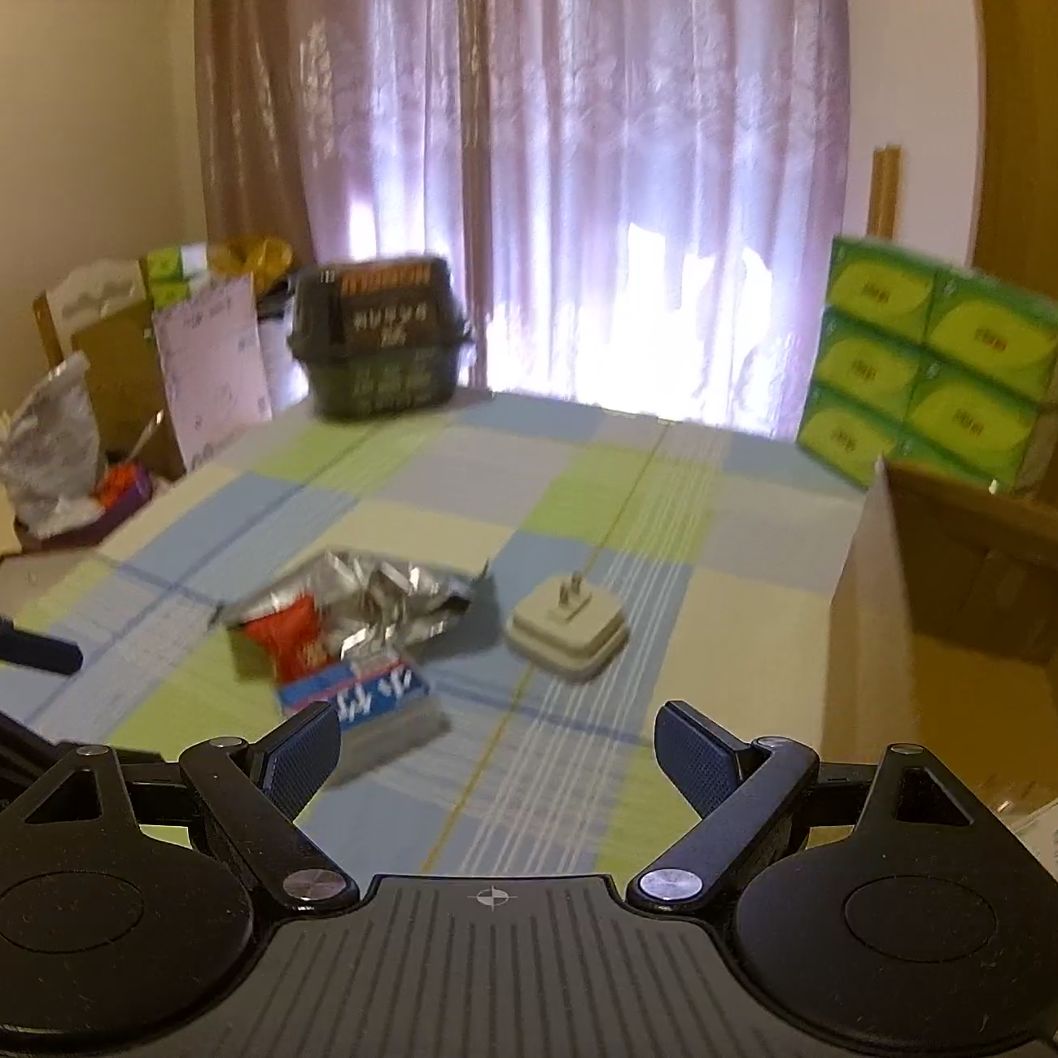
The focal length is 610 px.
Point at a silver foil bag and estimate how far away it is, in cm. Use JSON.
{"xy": [388, 607], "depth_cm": 37.6}
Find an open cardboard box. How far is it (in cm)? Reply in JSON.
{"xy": [982, 619], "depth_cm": 33.5}
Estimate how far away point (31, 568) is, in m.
0.740
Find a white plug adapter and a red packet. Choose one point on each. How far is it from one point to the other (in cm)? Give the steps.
White plug adapter: pixel (569, 631), depth ≈ 35.7 cm
Red packet: pixel (286, 640), depth ≈ 33.5 cm
Gap in the image plane ≈ 16.3 cm
Depth gap = 35.7 - 33.5 = 2.2 cm
Distance = sqrt(gap in the image plane^2 + depth gap^2) = sqrt(16.3^2 + 2.2^2) = 16.4 cm
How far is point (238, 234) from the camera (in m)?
1.564
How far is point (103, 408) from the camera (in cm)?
106.9
